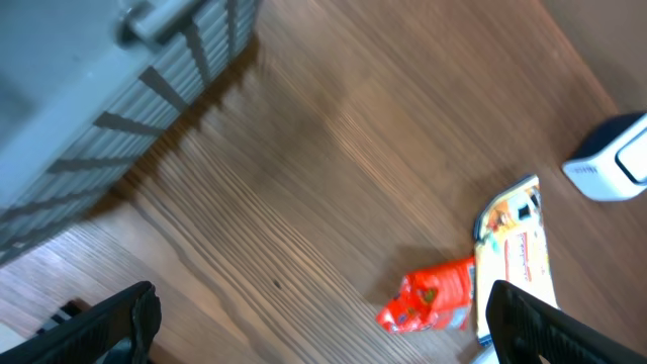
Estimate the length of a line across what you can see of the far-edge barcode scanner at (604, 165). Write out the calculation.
Physical size ≈ 12.0 cm
Edges: (604, 122), (604, 200)
Apparent size = 200 - 122 = 78 px
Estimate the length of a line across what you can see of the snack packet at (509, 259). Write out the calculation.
Physical size ≈ 10.5 cm
Edges: (476, 265), (547, 254)
Apparent size = √((547 - 476)² + (265 - 254)²) = 72 px
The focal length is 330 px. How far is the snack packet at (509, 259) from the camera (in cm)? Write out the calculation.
Depth = focal length × physical size / apparent size = 330 × 10.5 / 72 = 48.1 cm
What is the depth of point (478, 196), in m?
0.483
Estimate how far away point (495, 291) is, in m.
0.092
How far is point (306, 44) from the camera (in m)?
0.422
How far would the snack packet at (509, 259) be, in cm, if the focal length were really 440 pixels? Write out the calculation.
Depth = focal length × physical size / apparent size = 440 × 10.5 / 72 = 64.2 cm
